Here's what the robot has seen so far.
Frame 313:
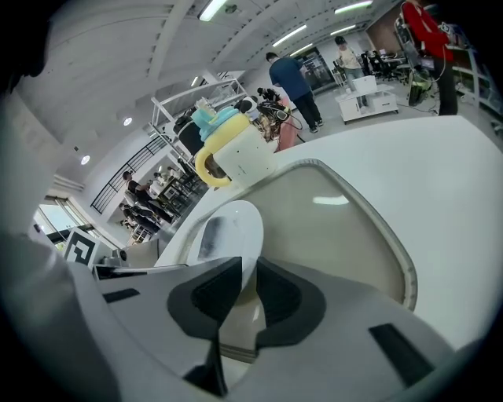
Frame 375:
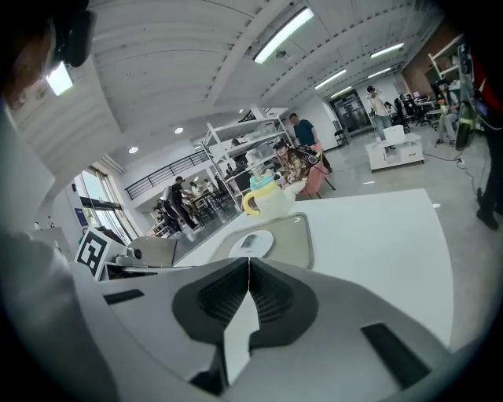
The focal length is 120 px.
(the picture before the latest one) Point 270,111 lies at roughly 130 cm from the camera.
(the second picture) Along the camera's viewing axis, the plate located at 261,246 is 34 cm out.
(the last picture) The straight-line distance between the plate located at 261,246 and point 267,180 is 22 cm.
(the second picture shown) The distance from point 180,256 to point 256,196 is 232 cm.
